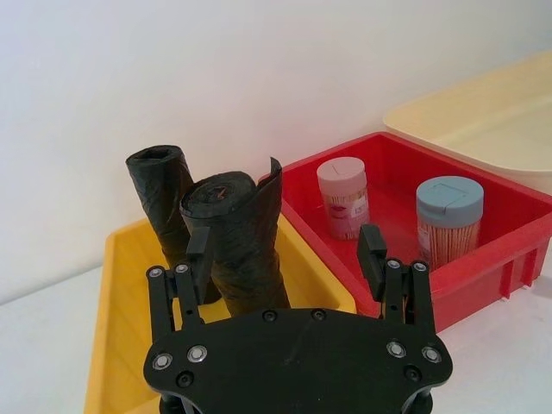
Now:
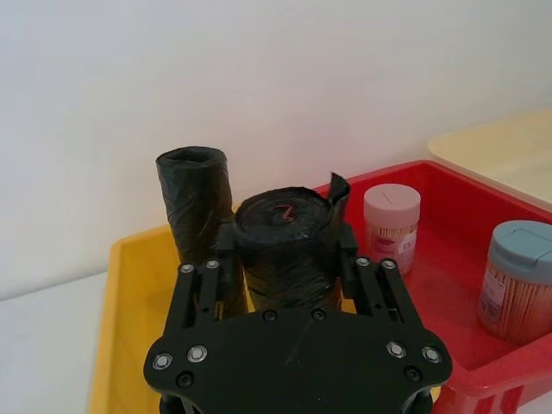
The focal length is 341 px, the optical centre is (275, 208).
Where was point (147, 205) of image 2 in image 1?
[134, 200]
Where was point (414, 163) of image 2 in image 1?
[370, 135]
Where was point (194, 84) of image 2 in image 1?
[159, 90]
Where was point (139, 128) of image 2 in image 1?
[116, 135]
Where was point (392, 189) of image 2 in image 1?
[340, 162]
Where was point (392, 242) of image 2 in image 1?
[343, 208]
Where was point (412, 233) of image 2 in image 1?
[362, 198]
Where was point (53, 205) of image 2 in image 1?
[53, 209]
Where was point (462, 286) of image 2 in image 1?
[410, 240]
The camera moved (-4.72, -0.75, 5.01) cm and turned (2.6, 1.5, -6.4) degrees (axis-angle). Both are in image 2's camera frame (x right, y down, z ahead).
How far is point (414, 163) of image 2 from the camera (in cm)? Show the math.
Match in image 1: (370, 135)
Lens distortion: small
Without the rotation = (370, 135) rotated by (-2.6, -1.5, 6.4) degrees = (366, 162)
Parallax in x = 366 - 414 = -48 px
Pixels from centre = 366 - 275 = 91 px
Depth = (focal length * move right - pixels from centre * move ahead) / parallax = (341 * (-4.72) - 91 * 5.01) / (-48) = (-1609.52 - 455.91) / (-48) = -2065.43 / (-48) = 43.0 cm
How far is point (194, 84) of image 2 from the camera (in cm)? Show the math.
Match in image 1: (159, 90)
Lens distortion: small
Without the rotation = (159, 90) rotated by (-2.6, -1.5, 6.4) degrees = (164, 94)
Parallax in x = 164 - 194 = -30 px
Pixels from centre = 164 - 275 = -111 px
Depth = (focal length * move right - pixels from centre * move ahead) / parallax = (341 * (-4.72) - (-111) * 5.01) / (-30) = (-1609.52 - (-556.11)) / (-30) = -1053.41 / (-30) = 35.1 cm
